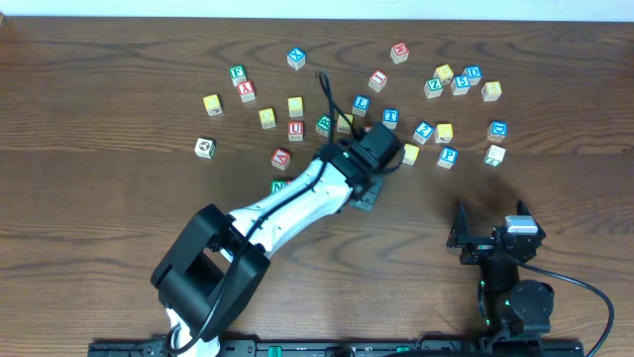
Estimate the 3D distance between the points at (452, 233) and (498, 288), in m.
0.118
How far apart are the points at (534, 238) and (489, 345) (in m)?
0.185
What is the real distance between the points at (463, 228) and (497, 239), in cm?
5.3
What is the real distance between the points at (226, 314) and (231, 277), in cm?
4.2
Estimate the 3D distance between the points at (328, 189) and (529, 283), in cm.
30.2
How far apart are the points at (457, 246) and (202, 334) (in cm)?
43.9
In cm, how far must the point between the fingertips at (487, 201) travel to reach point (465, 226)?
8.1
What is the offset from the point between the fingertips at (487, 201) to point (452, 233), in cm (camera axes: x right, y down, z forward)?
-6.2, 5.3, -0.5
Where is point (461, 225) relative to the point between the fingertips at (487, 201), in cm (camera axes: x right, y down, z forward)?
-6.0, 3.5, -4.6
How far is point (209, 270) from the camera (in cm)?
48.9
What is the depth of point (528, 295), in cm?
59.9
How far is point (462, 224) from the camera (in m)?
0.720
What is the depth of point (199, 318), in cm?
46.3
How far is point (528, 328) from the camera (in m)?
0.581
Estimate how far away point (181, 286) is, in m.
0.472
